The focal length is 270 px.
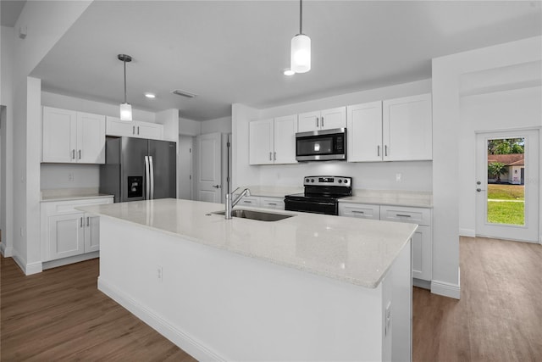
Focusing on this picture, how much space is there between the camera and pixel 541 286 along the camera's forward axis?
2.92 meters

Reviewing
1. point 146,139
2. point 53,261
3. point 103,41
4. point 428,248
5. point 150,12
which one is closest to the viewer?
point 150,12

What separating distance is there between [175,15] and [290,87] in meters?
2.02

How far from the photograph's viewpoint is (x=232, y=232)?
163 cm

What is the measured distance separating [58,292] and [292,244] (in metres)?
2.89

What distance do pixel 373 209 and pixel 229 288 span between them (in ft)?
7.06

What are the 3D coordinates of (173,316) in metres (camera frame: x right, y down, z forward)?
(-0.74, 1.02, 2.06)

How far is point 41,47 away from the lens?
2.88 metres

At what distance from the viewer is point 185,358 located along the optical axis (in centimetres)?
185

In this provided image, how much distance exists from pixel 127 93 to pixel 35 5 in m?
1.27

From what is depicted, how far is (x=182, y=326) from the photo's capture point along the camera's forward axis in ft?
6.52

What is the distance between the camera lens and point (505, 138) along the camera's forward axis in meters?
4.77

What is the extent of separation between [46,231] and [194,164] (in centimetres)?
307

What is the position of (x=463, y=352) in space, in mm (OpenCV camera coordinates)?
(1341, 1190, 1908)

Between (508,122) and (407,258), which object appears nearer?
(407,258)

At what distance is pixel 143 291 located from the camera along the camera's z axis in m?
2.34

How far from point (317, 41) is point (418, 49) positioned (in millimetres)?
1031

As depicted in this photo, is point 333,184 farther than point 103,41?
Yes

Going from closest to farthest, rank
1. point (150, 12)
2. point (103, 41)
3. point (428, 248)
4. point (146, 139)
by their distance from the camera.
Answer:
1. point (150, 12)
2. point (103, 41)
3. point (428, 248)
4. point (146, 139)

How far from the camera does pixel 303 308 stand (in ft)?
4.43

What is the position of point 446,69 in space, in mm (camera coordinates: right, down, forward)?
(1805, -1148, 2816)

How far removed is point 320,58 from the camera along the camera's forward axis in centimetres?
285

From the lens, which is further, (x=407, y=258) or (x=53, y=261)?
(x=53, y=261)
